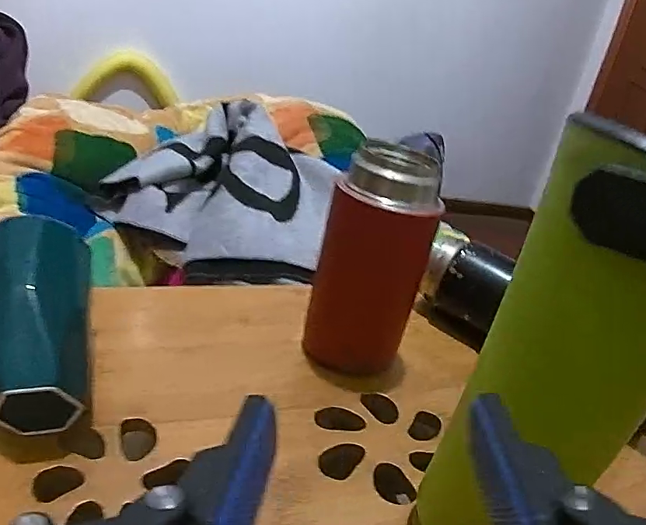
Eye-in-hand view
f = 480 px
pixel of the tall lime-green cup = <579, 321>
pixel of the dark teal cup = <31, 321>
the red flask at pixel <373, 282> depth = 10.0 inches
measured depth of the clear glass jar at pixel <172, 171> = no clear glass jar in this image
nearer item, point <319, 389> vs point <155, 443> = point <155, 443>
